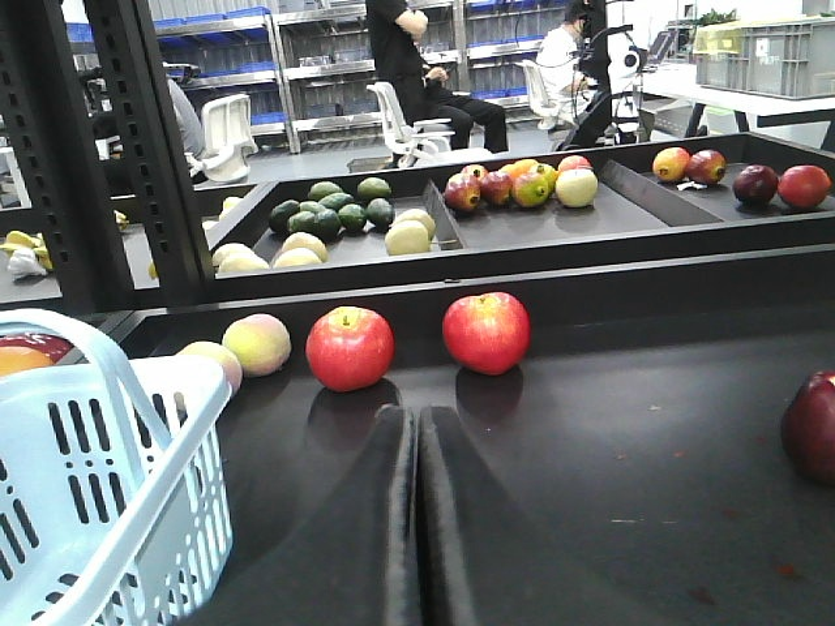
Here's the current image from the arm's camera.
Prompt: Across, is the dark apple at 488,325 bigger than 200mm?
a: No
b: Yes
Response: a

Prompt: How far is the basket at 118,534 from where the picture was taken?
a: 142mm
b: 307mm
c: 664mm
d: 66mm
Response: b

